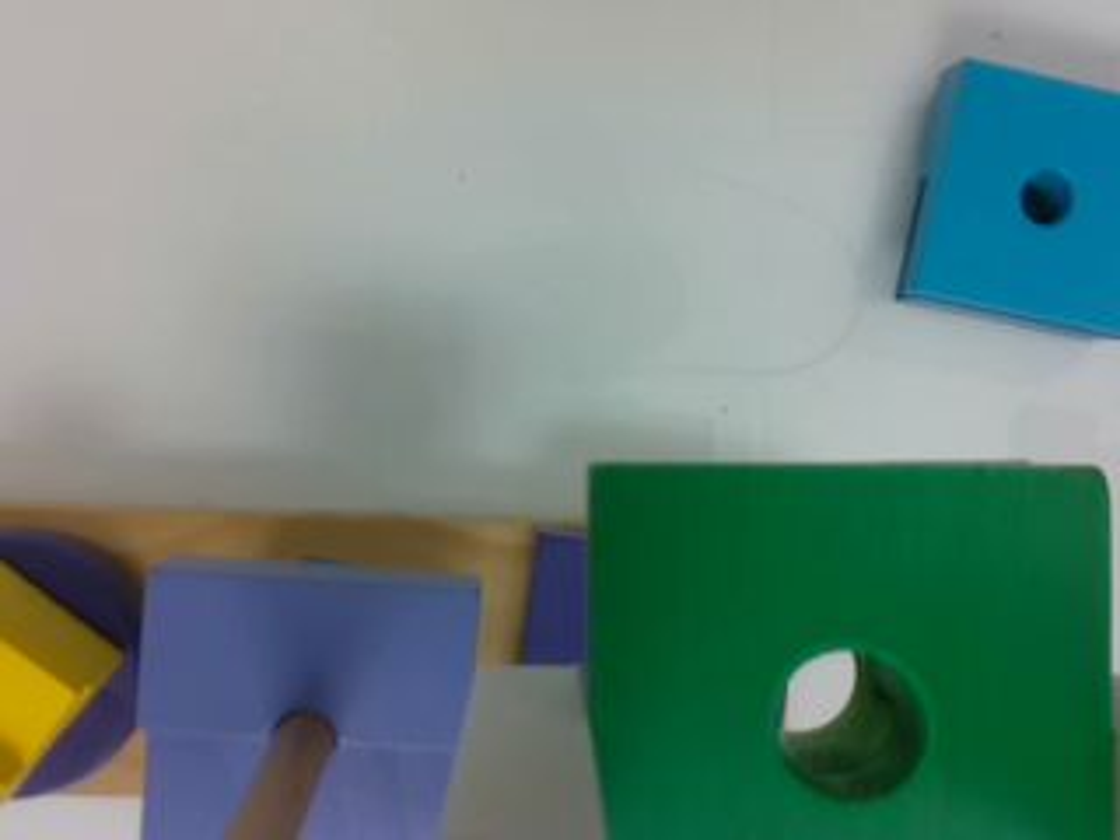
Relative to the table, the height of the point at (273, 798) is 136 mm.
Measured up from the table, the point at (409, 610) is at 88 mm.
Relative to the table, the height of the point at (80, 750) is 38 mm.
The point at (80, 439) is 0 mm above the table.
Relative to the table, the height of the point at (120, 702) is 38 mm.
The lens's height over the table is 343 mm.
